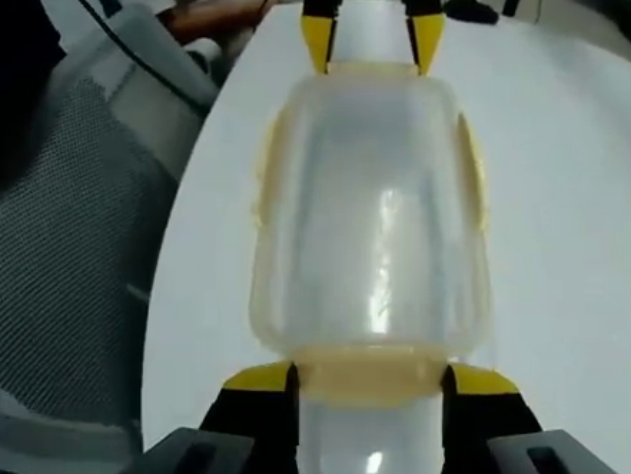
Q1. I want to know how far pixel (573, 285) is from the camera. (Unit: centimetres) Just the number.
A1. 18.0

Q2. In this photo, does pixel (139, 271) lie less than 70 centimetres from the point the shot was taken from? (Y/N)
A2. Y

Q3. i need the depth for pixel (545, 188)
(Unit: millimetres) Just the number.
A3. 220

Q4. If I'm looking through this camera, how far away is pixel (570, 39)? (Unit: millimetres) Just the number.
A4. 340

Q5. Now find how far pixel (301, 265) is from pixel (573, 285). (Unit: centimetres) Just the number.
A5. 21.8

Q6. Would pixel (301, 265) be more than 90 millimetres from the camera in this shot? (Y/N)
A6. Y

